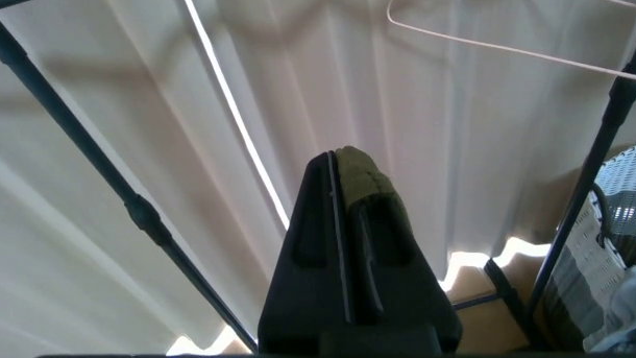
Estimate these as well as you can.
From the viewpoint of this photo, point (554, 100) is seventy-five centimetres away.
From the viewpoint of this photo, point (556, 162) is ninety centimetres away.
From the viewpoint of this photo, point (189, 194) is seventy-three centimetres away.
From the viewpoint of this photo, point (23, 12) is forty-three centimetres away.
From the viewpoint of this photo, point (416, 56) is sixty-two centimetres away.
